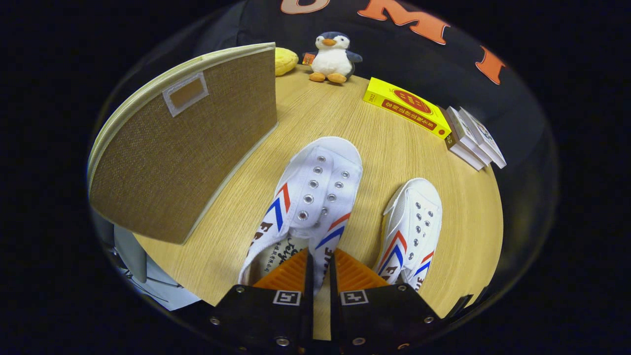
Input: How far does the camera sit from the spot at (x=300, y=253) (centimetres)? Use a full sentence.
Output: The distance from the camera to the spot at (x=300, y=253) is 12.3 centimeters.
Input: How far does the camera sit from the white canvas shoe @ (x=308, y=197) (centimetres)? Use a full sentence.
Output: The distance from the camera to the white canvas shoe @ (x=308, y=197) is 13.8 centimeters.
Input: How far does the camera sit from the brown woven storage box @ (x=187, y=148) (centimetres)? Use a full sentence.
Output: The distance from the camera to the brown woven storage box @ (x=187, y=148) is 10.3 centimeters.
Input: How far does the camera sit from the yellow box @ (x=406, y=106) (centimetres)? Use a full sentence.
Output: The distance from the camera to the yellow box @ (x=406, y=106) is 31.6 centimeters.
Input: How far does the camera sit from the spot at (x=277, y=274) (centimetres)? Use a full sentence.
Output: The distance from the camera to the spot at (x=277, y=274) is 9.0 centimeters.
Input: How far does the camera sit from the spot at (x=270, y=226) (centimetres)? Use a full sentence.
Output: The distance from the camera to the spot at (x=270, y=226) is 12.7 centimeters.
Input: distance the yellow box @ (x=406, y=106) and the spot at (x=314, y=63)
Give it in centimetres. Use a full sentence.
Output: The distance separating the yellow box @ (x=406, y=106) and the spot at (x=314, y=63) is roughly 29.1 centimeters.
